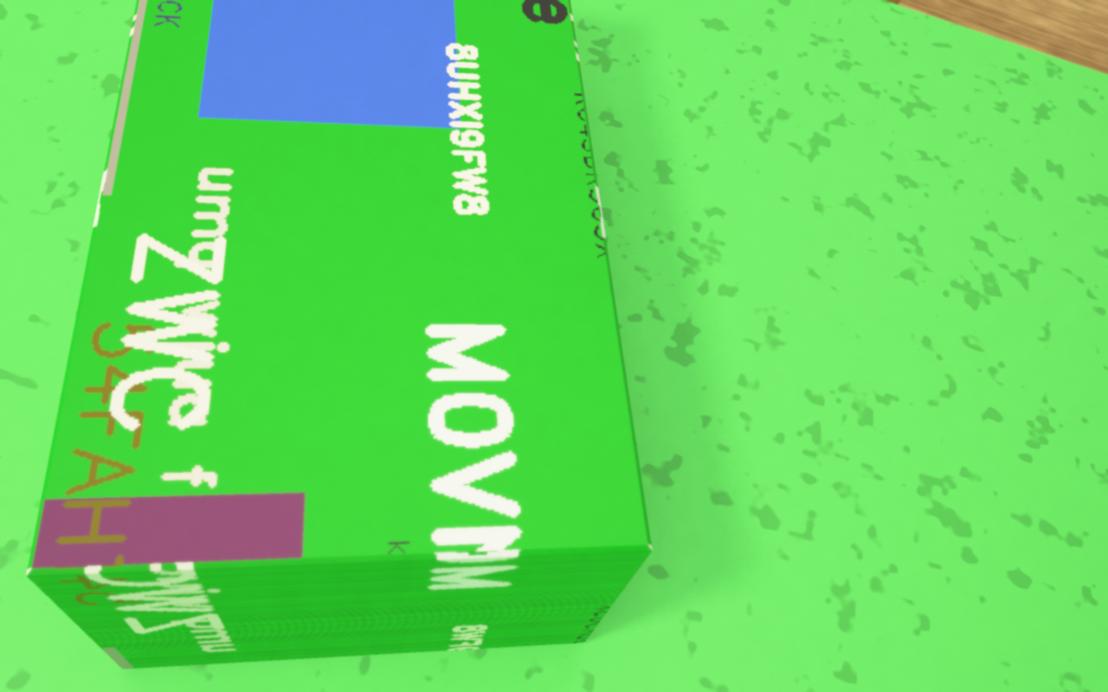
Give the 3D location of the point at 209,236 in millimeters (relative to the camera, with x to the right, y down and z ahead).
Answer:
(-61, -19, 167)

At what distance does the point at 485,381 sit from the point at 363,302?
1.02 inches

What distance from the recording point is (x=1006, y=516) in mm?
234

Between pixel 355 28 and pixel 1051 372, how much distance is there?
0.662 ft

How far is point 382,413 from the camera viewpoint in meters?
0.155

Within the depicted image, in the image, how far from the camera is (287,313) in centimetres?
16.2

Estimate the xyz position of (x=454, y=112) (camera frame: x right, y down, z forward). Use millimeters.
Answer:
(-20, -47, 192)

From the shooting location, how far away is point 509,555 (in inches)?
5.77

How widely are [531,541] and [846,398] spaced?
0.126m

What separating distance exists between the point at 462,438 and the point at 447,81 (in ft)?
0.266

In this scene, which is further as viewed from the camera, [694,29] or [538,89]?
[694,29]

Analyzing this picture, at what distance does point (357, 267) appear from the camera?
169mm

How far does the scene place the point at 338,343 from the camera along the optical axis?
16.0cm

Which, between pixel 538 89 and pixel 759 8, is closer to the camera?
pixel 538 89

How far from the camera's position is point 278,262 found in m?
0.167

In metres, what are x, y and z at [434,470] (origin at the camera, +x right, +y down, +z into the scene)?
(-0.019, 0.020, 0.151)

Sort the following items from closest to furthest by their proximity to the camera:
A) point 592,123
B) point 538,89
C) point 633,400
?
point 538,89
point 633,400
point 592,123

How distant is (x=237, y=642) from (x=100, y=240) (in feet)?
0.251

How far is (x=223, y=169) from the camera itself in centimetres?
17.5

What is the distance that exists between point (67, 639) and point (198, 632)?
0.039 meters

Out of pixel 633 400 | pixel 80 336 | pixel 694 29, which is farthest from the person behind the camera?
pixel 694 29

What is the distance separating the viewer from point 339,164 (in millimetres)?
180

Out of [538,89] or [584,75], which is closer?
[538,89]
